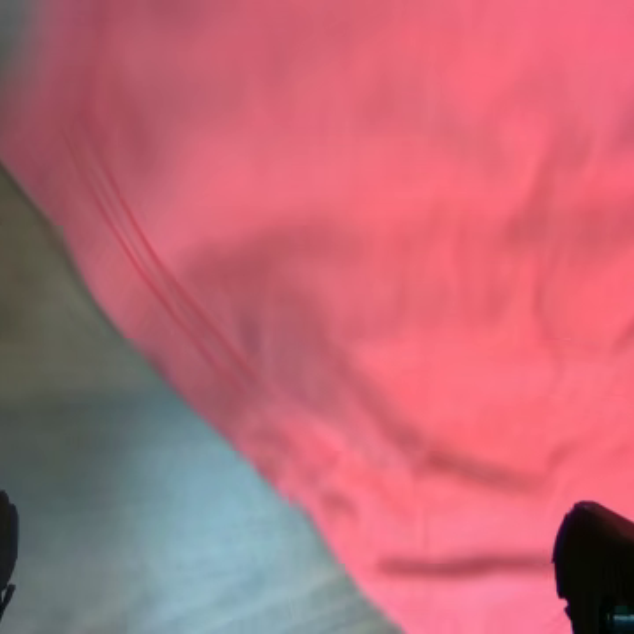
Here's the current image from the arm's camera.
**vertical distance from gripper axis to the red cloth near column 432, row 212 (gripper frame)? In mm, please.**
up: 14 millimeters

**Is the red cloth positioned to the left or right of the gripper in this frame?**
right

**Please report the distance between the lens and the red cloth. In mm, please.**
approx. 212 millimeters

